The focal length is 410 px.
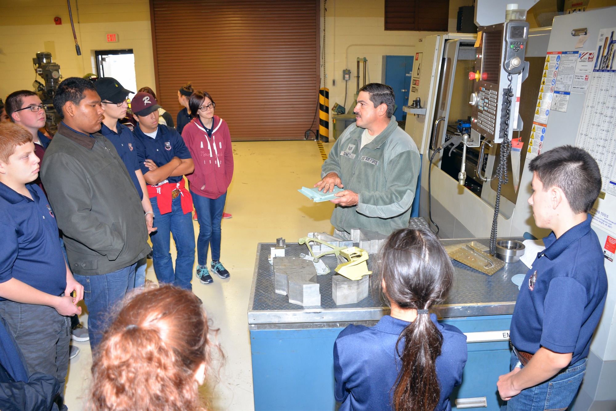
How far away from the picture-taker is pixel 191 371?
0.93m

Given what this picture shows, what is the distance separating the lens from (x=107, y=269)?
6.59 feet

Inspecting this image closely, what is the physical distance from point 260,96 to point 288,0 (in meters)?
2.06

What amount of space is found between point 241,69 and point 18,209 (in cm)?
796

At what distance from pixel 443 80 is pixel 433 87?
0.12m

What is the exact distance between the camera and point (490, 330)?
5.82 ft

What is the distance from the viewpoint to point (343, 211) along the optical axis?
2.62 m

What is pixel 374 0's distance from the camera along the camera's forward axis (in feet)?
28.0

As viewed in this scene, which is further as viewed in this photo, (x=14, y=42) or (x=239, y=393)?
(x=14, y=42)

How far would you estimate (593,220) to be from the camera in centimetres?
190

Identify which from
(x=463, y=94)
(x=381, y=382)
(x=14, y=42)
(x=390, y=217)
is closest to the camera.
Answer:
(x=381, y=382)

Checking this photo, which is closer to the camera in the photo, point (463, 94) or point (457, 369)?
point (457, 369)

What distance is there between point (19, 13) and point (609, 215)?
35.4 feet

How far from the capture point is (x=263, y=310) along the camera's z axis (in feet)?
5.48

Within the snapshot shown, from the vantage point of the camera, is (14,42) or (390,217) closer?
(390,217)

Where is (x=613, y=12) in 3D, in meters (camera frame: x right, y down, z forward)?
(1.35, -0.85, 1.80)

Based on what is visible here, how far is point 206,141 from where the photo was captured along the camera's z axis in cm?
331

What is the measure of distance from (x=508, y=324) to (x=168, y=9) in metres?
9.14

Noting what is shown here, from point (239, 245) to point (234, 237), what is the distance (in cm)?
22

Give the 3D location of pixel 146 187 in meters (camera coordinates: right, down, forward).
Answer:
(-1.08, -0.12, 2.72)

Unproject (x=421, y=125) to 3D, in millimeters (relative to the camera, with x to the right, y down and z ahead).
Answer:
(1229, -860, 4410)

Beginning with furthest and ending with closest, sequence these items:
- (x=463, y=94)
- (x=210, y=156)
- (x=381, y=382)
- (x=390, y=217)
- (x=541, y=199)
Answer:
(x=463, y=94) → (x=210, y=156) → (x=390, y=217) → (x=541, y=199) → (x=381, y=382)

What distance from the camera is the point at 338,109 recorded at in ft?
28.7
